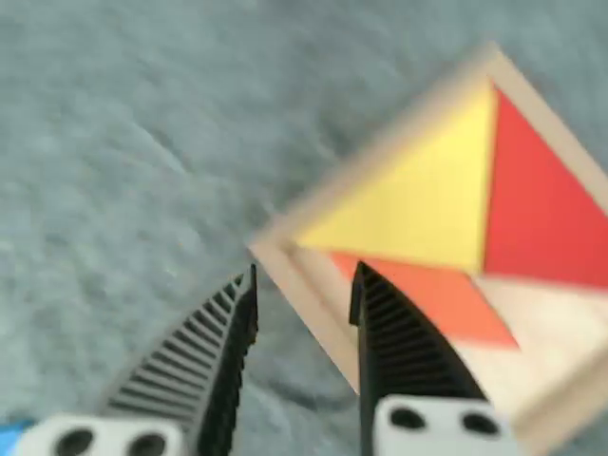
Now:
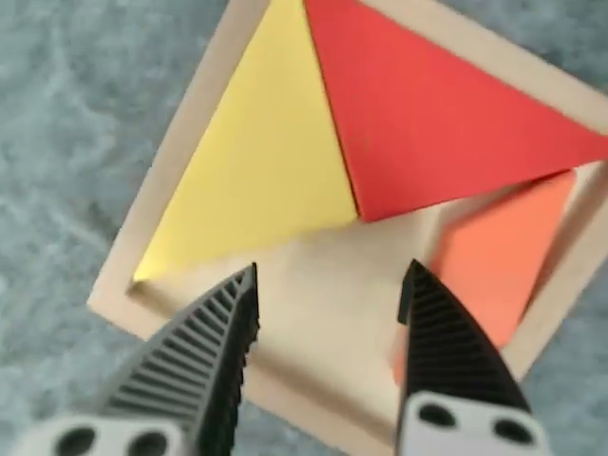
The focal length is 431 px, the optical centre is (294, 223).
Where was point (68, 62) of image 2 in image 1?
[322, 108]
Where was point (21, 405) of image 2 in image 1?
hidden
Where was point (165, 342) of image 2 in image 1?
on the gripper
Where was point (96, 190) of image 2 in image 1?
[302, 202]
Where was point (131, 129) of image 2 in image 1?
[347, 169]
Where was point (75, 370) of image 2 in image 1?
hidden
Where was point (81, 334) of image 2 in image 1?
hidden
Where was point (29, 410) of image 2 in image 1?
hidden
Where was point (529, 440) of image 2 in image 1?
on the gripper
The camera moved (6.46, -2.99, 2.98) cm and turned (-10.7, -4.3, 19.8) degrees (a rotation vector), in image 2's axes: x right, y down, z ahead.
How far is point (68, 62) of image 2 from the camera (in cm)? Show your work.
In image 1: (322, 108)
Lens distortion: small
Without the rotation = (322, 108) rotated by (10.7, 4.3, -19.8) degrees = (299, 8)
Parallax in x = 299 - 68 = 231 px
Pixels from centre = 299 - 294 = 5 px
Depth = (focal length · move right - pixels from centre · move ahead) / parallax = (431 · 6.46 - 5 · 2.98) / 231 = (2784.26 - 14.9) / 231 = 2769.36 / 231 = 12.0 cm
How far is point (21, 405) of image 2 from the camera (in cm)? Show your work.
In image 1: hidden, so can't triangulate
Estimated depth ≈ 14.1 cm
